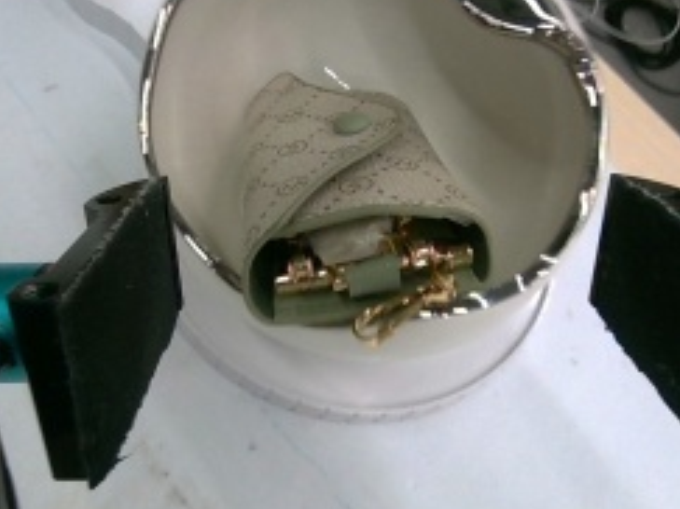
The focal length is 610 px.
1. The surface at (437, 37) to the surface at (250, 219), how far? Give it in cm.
7.8 cm.
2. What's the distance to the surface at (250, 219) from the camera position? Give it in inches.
5.9 in.
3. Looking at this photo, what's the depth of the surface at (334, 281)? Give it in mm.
148 mm.
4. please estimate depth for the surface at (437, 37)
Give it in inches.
6.9 in.
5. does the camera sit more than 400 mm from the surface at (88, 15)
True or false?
False.
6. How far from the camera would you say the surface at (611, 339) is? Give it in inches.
10.1 in.
